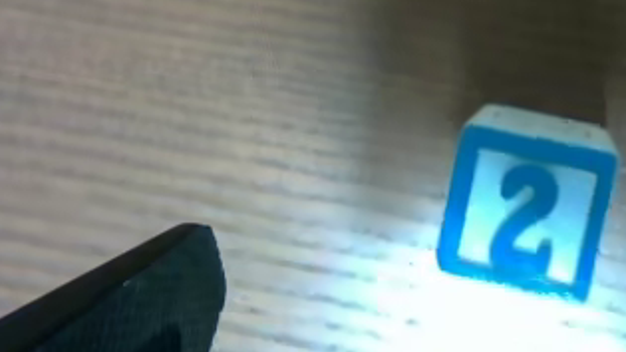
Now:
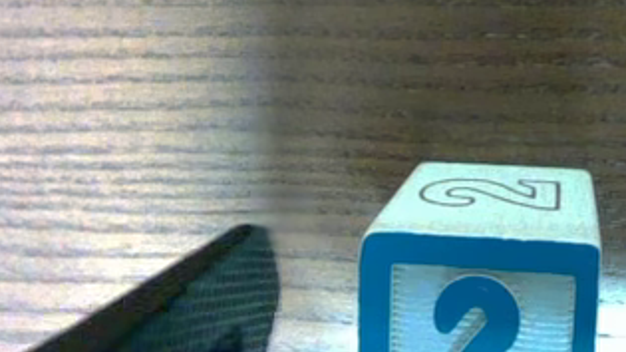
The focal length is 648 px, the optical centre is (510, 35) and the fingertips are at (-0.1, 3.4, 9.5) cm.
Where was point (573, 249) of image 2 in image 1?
[600, 155]
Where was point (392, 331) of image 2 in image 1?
[472, 193]
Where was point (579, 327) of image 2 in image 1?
[594, 208]
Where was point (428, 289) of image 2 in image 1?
[498, 169]
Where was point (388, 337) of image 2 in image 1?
[469, 197]
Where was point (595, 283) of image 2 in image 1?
[610, 184]
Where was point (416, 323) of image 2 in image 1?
[488, 190]
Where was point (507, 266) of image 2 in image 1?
[553, 161]
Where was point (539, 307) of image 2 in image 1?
[571, 192]
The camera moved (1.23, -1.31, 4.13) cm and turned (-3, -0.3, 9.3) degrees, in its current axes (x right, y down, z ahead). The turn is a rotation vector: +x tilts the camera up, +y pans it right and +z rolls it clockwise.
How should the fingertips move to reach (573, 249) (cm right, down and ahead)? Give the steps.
Match in image 1: (600, 155)
Lens distortion: small
With the camera's turn undone = (600, 155) rotated by (3, 0.3, -9.3) degrees = (618, 104)
Shift in y = 104 - 249 = -145 px
Pixels from centre = 104 - 35 = 69 px
Depth = (focal length * move down - pixels from centre * move ahead) / shift = (648 * (-1.31) - 69 * 4.13) / (-145) = (-848.88 - 284.97) / (-145) = -1133.85 / (-145) = 7.8 cm
Right of the camera = (x - centre x) * depth / focal length = (573 - 510) * 7.8 / 648 = 0.8 cm
Down from the camera = (y - centre y) * depth / focal length = (249 - 35) * 7.8 / 648 = 2.6 cm
From the fingertips = (right, down, depth) - fingertips = (0.8, 2.6, 7.8) - (-0.1, 3.4, 9.5) = (0.9, -0.8, -1.7) cm
Would the fingertips close on that exact spot? maybe
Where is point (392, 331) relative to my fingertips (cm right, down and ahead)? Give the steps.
Match in image 1: (472, 193)
Lens distortion: small
With the camera's turn undone = (472, 193) rotated by (3, 0.3, -9.3) degrees = (499, 161)
Shift in y = 161 - 331 = -170 px
Pixels from centre = 161 - 35 = 126 px
Depth = (focal length * move down - pixels from centre * move ahead) / shift = (648 * (-1.31) - 126 * 4.13) / (-170) = (-848.88 - 520.38) / (-170) = -1369.26 / (-170) = 8.1 cm
Right of the camera = (x - centre x) * depth / focal length = (392 - 510) * 8.1 / 648 = -1.5 cm
Down from the camera = (y - centre y) * depth / focal length = (331 - 35) * 8.1 / 648 = 3.7 cm
From the fingertips = (right, down, depth) - fingertips = (-1.5, 3.7, 8.1) - (-0.1, 3.4, 9.5) = (-1.4, 0.3, -1.4) cm
Would the fingertips close on that exact spot? yes
